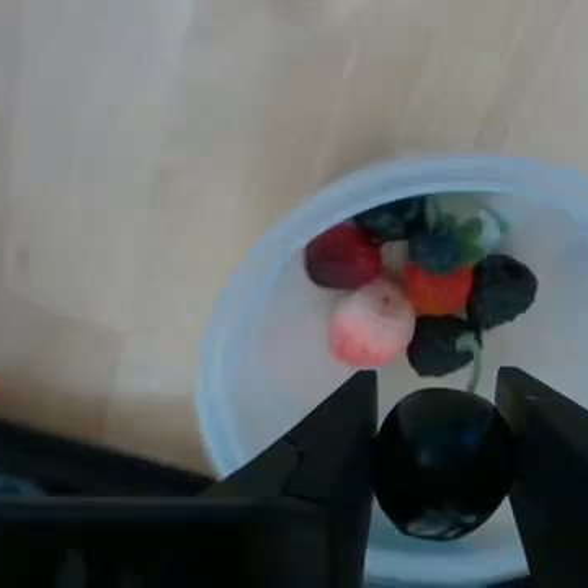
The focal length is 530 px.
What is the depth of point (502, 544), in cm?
13.7
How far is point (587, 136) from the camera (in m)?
0.17
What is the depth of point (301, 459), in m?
0.07
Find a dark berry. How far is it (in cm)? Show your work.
Location: (438, 463)
Opposite edges: (443, 389), (443, 539)
Apparent span = 539 - 389 = 150 px
Real span ≈ 2.4 cm
Depth = focal length · real span / apparent span = 530 · 2.4 / 150 = 8.5 cm
